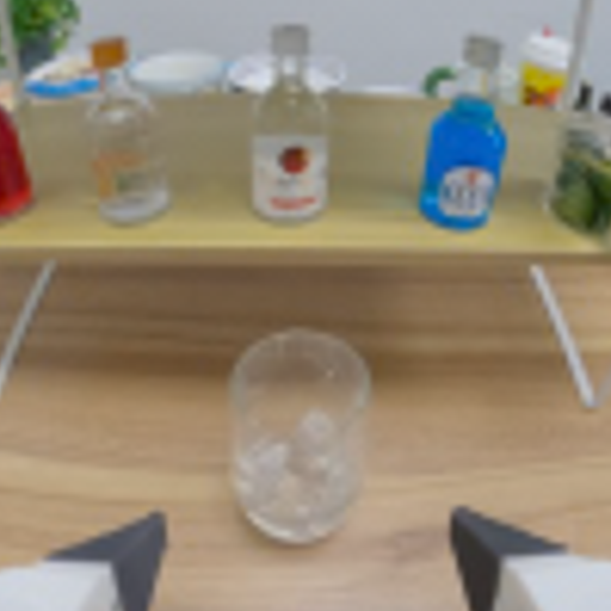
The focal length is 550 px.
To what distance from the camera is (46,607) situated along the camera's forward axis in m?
0.074

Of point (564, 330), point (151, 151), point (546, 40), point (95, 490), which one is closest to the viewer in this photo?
point (151, 151)

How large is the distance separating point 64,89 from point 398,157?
0.449 m

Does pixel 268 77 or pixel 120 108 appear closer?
pixel 120 108

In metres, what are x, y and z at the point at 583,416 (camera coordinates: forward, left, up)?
(0.376, -0.216, -0.090)

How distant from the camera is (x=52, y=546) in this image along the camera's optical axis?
297mm

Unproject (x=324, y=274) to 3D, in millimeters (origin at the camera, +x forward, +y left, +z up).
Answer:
(488, -17, 28)

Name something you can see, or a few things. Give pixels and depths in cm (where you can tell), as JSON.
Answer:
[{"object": "white wire shelf", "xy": [299, 231]}, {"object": "blue bottle", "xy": [465, 157], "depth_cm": 24.5}]

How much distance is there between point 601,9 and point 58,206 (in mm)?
2288

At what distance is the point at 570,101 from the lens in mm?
395

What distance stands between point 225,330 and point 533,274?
29.3 centimetres

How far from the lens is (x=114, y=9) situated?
1.774 meters

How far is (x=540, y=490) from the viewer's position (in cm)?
33.4

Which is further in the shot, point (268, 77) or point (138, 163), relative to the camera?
point (268, 77)

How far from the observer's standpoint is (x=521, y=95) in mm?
662

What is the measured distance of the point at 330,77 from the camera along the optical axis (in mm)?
655

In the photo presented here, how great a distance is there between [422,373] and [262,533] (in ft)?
0.572

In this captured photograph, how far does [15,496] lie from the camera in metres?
0.319
